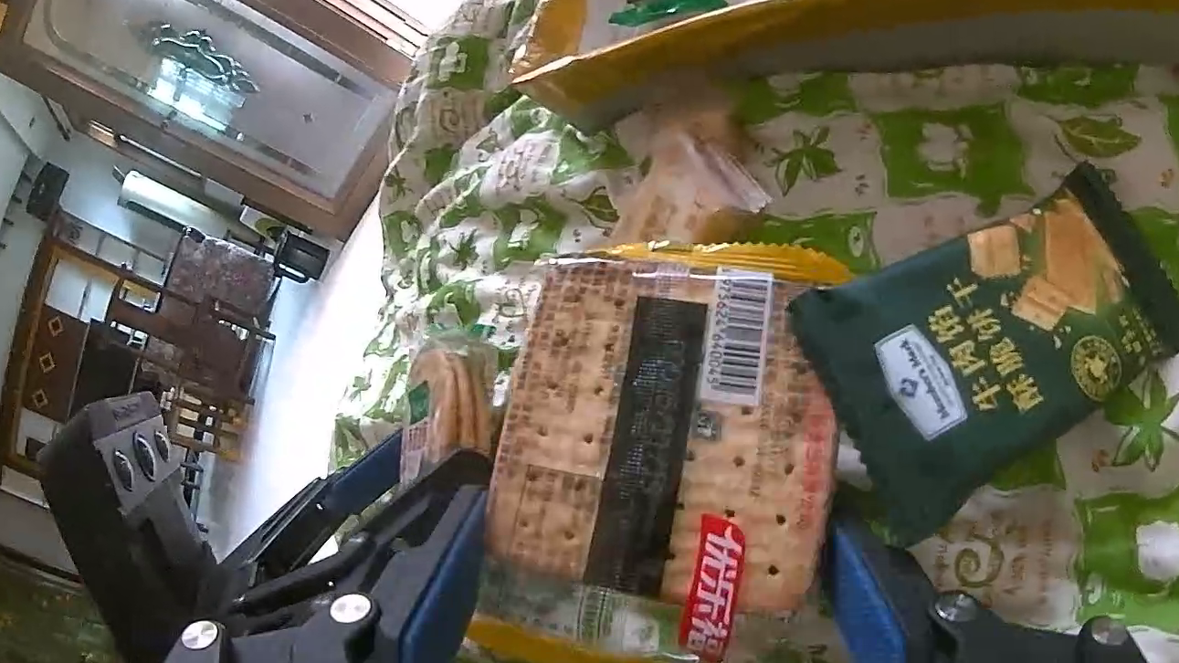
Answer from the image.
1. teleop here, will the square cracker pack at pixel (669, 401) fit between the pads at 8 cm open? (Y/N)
Y
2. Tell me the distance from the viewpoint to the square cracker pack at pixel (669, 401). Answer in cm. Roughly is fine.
11 cm
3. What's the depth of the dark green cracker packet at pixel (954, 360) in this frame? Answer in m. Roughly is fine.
0.10 m
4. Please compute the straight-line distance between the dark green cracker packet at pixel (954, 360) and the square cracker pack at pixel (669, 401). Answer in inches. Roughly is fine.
2 in
